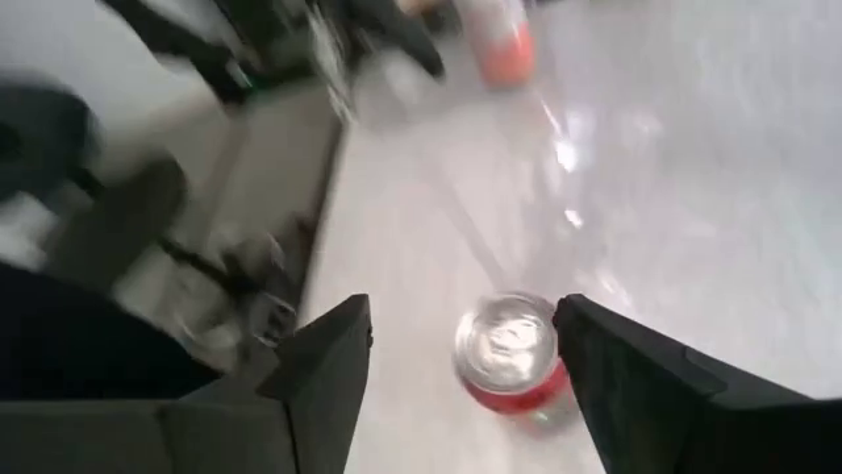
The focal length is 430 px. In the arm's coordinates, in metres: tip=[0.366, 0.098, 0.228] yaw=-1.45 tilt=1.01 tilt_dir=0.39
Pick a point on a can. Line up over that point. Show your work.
Can: at (509, 368)
Going straight down, the gripper lands at: (582, 445)
Offset right in the picture ≈ -0.018 m
Offset up in the picture ≈ 0.019 m
Picture right, in the arm's axes = (cos(yaw), sin(yaw)) = (cos(-1.45), sin(-1.45)) = (0.121, -0.993)
Picture up, in the arm's axes = (-sin(yaw), cos(yaw)) = (0.993, 0.121)
Move = offset right × picture right + offset up × picture up = -0.018 × (0.121, -0.993) + 0.019 × (0.993, 0.121) = (0.017, 0.020) m
New position = tip + move = (0.366, 0.098) + (0.017, 0.020) = (0.383, 0.118) m
Length of the move = √(0.017² + 0.020²) = 0.026 m
Lined up to begin with (within 0.02 m)? 0.026 ≥ 0.02, so no
